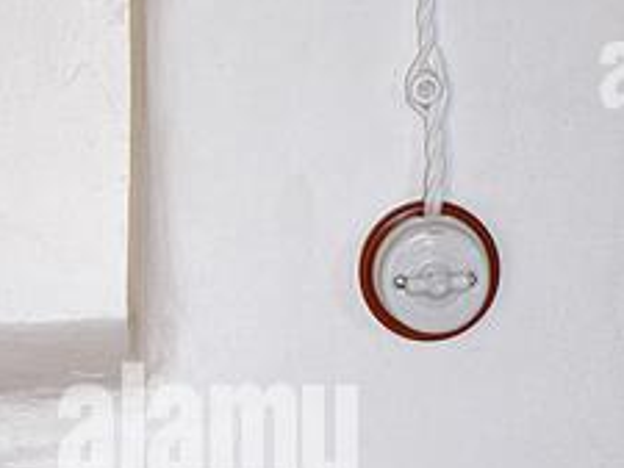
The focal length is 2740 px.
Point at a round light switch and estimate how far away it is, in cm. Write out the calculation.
Location: (428, 272)
Opposite edges: (361, 281), (497, 264)
Span in pixels = sqrt((497 - 361)^2 + (281 - 264)^2) = 137 px
Actual span ≈ 7.7 cm
Depth = focal length * actual span / span in pixels = 2740 * 7.7 / 137 = 154.0 cm
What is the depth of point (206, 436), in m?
1.591
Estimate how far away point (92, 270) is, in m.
1.786
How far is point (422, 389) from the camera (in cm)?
158.4
